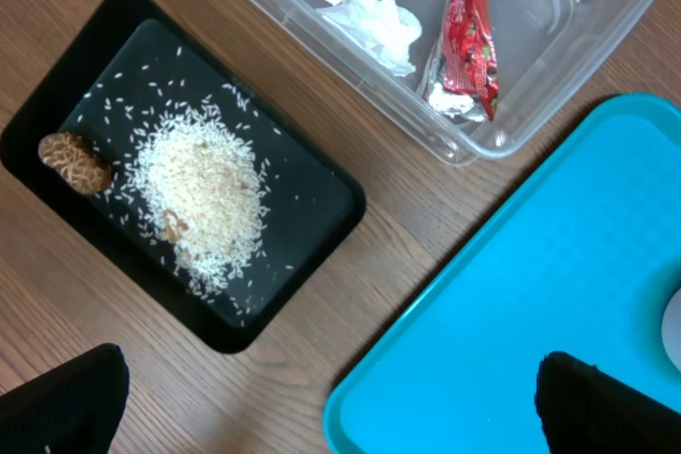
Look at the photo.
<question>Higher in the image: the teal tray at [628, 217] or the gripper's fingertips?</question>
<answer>the teal tray at [628, 217]</answer>
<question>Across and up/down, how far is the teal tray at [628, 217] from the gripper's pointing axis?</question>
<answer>right by 25.6 centimetres / down by 9.1 centimetres</answer>
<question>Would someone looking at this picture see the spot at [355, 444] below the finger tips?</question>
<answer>yes</answer>
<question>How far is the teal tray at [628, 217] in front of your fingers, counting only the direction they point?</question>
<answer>26.4 centimetres</answer>
